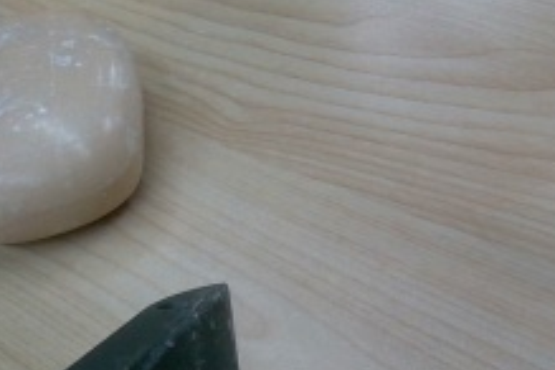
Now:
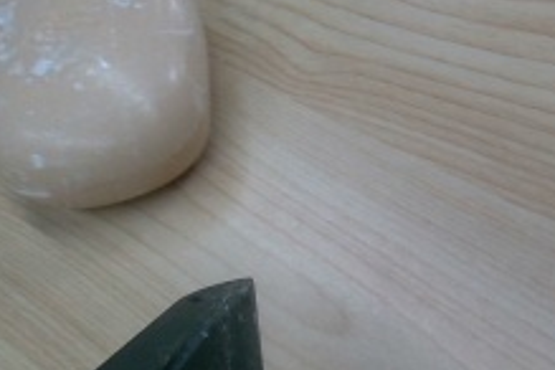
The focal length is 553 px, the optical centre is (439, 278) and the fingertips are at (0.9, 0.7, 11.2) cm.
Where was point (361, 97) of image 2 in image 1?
[285, 140]
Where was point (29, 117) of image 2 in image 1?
out of view
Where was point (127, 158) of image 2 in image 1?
[60, 190]
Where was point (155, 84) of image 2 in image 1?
[89, 127]
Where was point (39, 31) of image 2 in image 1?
out of view
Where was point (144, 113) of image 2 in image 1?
[77, 150]
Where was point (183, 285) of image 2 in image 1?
[114, 307]
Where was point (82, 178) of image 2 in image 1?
[15, 209]
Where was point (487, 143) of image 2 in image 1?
[397, 170]
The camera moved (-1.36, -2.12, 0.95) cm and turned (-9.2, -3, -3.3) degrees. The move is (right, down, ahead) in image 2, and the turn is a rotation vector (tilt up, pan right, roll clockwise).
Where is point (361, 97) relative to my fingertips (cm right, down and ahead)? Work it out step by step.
In image 1: (285, 140)
Lens distortion: small
Without the rotation = (285, 140) rotated by (9.2, 3, 3.3) degrees = (319, 35)
Disparity in y = 35 - 97 = -62 px
Pixels from centre = 35 - 278 = -243 px
Depth = (focal length * move down - pixels from centre * move ahead) / disparity = (553 * (-2.12) - (-243) * 0.95) / (-62) = (-1172.36 - (-230.85)) / (-62) = -941.51 / (-62) = 15.2 cm
Right of the camera = (x - centre x) * depth / focal length = (361 - 439) * 15.2 / 553 = -2.1 cm
Down from the camera = (y - centre y) * depth / focal length = (97 - 278) * 15.2 / 553 = -5.0 cm
From the fingertips = (right, down, depth) - fingertips = (-2.1, -5.0, 15.2) - (0.9, 0.7, 11.2) = (-3.0, -5.7, 4.0) cm
Between the fingers? no
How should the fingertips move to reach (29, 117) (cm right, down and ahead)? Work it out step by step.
In image 1: out of view, so can't triangulate
Depth by eye ~ 12.1 cm
Right of the camera ~ -9.1 cm
Down from the camera ~ -3.6 cm
From the fingertips = (right, down, depth) - fingertips = (-9.1, -3.6, 12.1) - (0.9, 0.7, 11.2) = (-10.0, -4.3, 0.9) cm
Between the fingers? no
